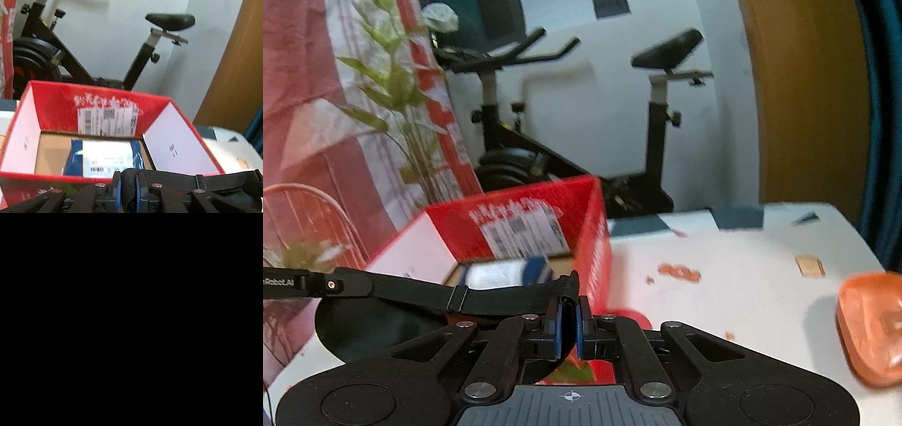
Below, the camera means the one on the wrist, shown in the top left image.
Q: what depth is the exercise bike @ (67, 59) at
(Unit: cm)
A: ~93.2 centimetres
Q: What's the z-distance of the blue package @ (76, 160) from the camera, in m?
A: ~0.325 metres
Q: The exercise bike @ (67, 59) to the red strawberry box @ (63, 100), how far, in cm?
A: ~62.6 centimetres
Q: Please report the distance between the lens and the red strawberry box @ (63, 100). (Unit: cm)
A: ~37.6 centimetres
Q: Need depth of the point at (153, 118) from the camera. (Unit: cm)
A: ~45.3 centimetres
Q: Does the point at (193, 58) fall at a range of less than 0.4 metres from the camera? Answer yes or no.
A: No
